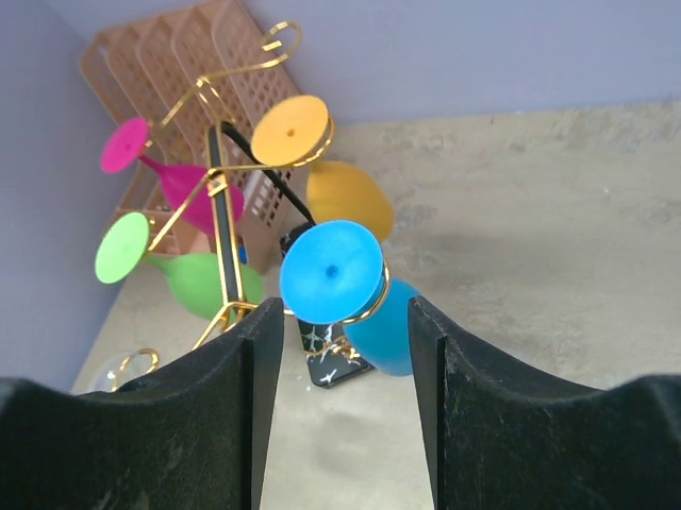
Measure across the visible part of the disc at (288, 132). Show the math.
Real span ≈ 7.4 cm
Edges: (260, 161), (321, 100)
Apparent span = √((321 - 260)² + (161 - 100)²) = 86 px
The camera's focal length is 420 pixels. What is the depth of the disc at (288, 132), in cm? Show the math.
Distance from the camera = focal length · real span / apparent span = 420 · 7.4 / 86 = 36.1 cm
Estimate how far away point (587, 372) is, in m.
0.449
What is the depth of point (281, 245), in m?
0.682
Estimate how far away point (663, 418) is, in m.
0.034
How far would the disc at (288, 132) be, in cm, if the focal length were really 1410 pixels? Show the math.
Distance from the camera = focal length · real span / apparent span = 1410 · 7.4 / 86 = 121.3 cm
